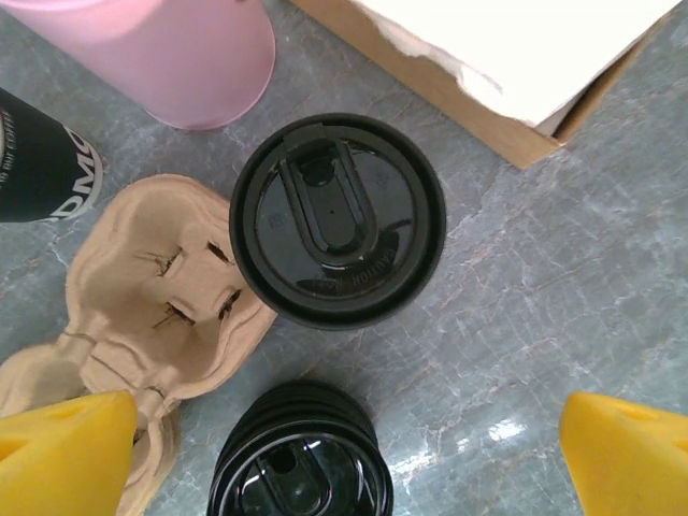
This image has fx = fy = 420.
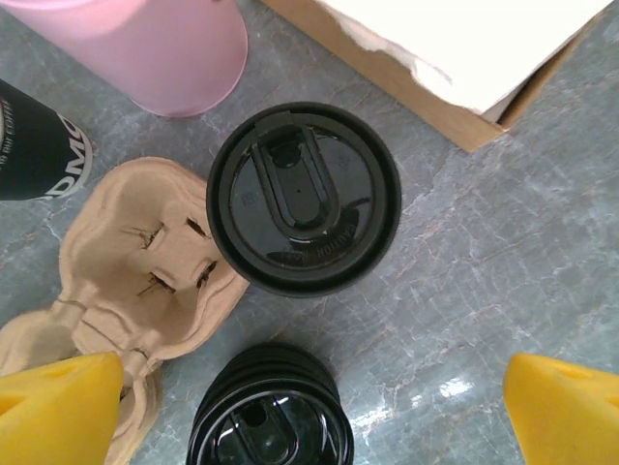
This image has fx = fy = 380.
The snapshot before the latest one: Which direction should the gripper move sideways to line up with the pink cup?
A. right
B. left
B

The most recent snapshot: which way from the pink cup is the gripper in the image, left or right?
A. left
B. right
B

